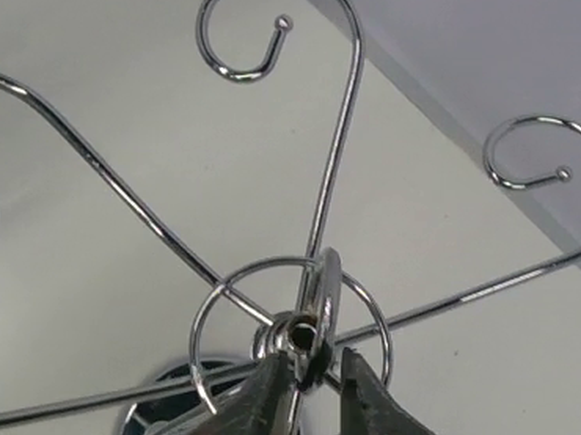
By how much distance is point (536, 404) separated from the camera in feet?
1.690

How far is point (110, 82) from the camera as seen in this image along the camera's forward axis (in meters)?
0.571

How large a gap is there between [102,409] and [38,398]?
0.151ft

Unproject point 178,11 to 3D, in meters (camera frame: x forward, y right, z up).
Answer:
(0.619, -0.106, 0.195)

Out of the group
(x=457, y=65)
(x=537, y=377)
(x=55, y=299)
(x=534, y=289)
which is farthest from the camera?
(x=457, y=65)

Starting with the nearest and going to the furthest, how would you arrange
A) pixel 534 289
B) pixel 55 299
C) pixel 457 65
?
1. pixel 55 299
2. pixel 534 289
3. pixel 457 65

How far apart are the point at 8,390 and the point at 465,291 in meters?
0.380

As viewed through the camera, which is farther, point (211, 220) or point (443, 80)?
point (443, 80)

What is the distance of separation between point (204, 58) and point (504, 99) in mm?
281

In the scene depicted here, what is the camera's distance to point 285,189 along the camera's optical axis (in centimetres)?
55.8

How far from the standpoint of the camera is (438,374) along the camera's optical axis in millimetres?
510

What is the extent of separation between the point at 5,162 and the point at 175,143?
137 mm

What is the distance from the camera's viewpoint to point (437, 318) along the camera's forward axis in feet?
1.744

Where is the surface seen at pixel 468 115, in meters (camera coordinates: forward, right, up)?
(0.630, 0.182, 0.103)

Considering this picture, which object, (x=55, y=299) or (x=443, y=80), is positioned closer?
(x=55, y=299)

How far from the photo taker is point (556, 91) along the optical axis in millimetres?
538

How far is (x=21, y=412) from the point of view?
1.442 ft

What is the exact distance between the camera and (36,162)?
1.722 feet

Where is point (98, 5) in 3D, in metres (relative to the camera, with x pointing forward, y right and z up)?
(0.604, -0.177, 0.194)

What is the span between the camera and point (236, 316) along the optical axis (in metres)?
0.498

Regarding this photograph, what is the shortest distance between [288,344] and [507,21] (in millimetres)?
474

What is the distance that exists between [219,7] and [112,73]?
0.430ft

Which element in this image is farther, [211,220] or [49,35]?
[49,35]
